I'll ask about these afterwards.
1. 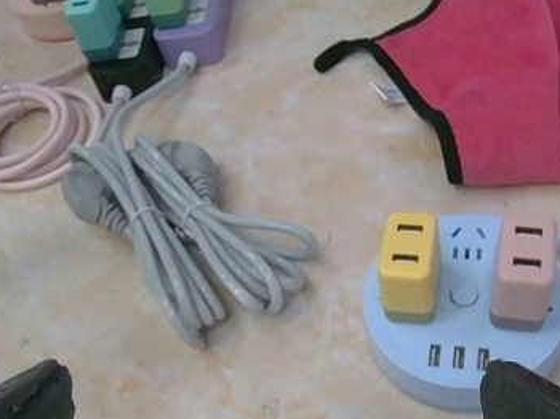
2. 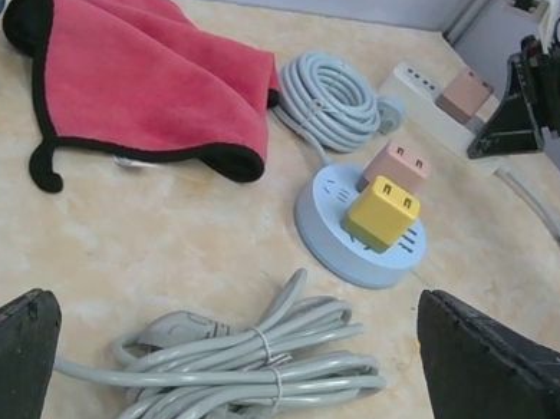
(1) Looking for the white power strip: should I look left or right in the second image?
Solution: Right
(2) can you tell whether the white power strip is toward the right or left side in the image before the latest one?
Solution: Right
